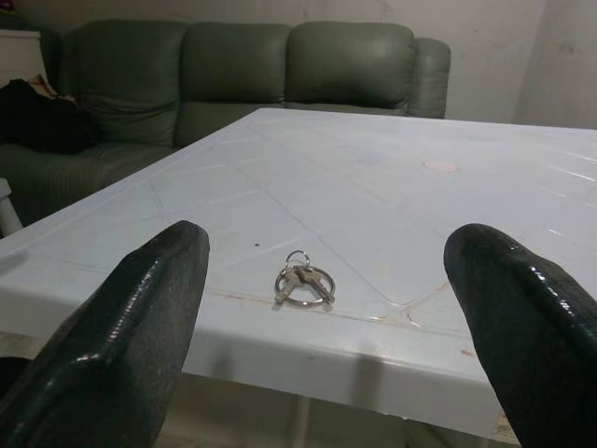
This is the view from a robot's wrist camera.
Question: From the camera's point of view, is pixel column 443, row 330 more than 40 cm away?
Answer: No

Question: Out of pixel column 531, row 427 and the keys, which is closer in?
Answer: Pixel column 531, row 427

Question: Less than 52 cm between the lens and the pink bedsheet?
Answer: Not in view

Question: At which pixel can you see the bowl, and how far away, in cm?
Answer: Bowl not visible

